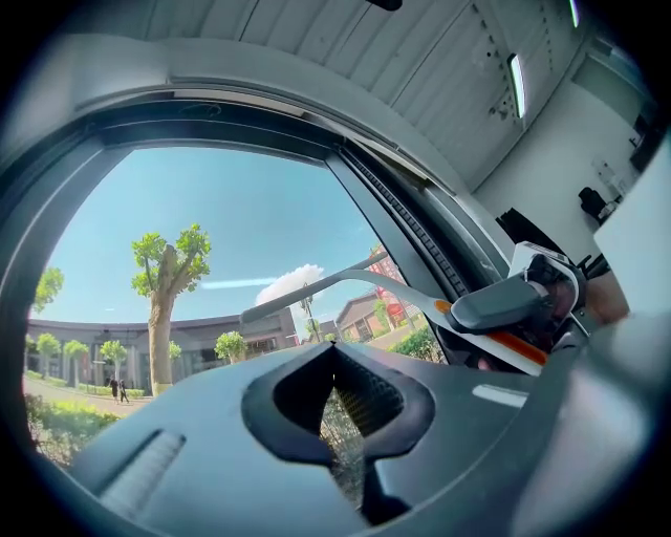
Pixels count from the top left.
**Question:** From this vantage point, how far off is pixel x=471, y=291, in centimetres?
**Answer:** Its depth is about 19.5 cm.

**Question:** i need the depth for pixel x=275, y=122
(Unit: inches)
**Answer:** 12.5 in.

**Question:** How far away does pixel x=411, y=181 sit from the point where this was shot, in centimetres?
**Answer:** Its depth is about 155.8 cm.

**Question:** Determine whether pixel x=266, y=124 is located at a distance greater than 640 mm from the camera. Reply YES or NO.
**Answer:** NO

